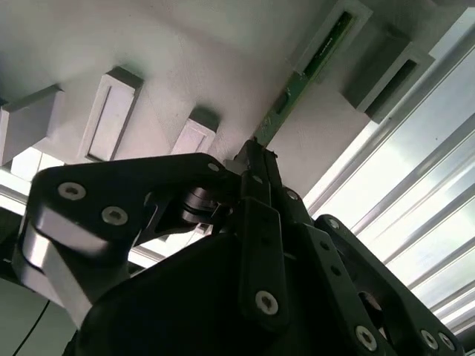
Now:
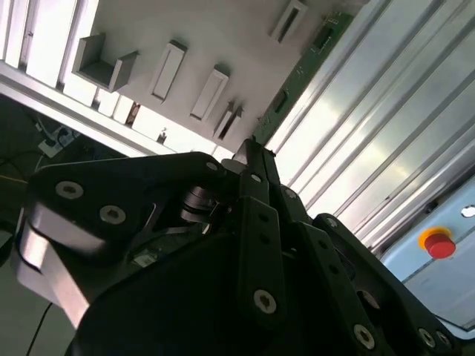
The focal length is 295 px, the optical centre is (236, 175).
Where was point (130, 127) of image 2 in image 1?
hidden
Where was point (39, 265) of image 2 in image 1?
on the gripper
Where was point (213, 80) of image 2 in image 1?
[189, 136]
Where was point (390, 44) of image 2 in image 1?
out of view
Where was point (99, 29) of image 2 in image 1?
out of view
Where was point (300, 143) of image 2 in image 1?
hidden
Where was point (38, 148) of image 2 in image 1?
hidden
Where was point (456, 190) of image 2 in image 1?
out of view
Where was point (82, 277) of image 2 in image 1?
on the gripper
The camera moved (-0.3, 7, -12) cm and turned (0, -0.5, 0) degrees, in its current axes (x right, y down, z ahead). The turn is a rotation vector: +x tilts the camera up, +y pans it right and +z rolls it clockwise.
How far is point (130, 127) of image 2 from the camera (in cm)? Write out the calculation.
In image 1: hidden, so can't triangulate
Depth by eye ≈ 33.6 cm
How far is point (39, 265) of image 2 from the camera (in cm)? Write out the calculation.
In image 1: it moves with the camera, so can't triangulate
Depth by eye ≈ 7.7 cm
